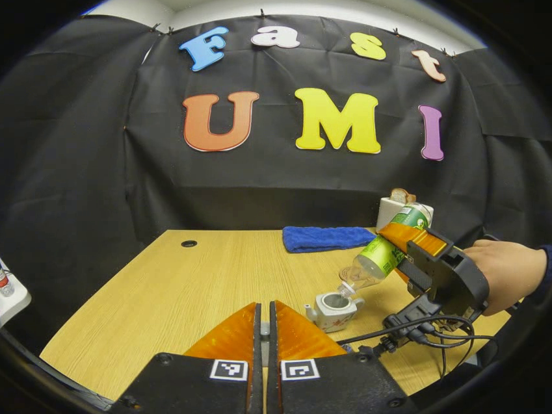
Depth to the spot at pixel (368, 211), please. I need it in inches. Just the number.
31.2
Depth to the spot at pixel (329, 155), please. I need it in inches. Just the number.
29.8
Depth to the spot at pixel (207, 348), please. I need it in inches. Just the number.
3.0
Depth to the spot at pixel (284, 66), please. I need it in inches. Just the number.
27.4
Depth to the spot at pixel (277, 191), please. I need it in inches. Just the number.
30.5
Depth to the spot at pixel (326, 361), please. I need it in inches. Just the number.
2.4
